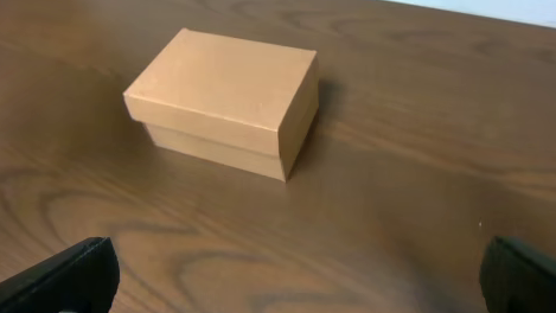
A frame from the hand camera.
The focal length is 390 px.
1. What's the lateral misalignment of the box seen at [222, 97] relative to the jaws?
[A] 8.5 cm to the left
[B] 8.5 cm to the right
A
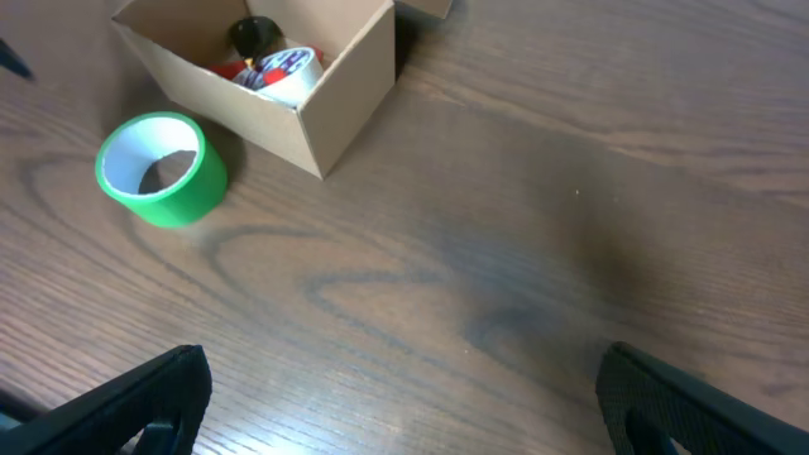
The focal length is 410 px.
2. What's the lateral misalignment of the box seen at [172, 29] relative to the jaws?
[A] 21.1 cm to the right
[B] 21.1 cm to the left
B
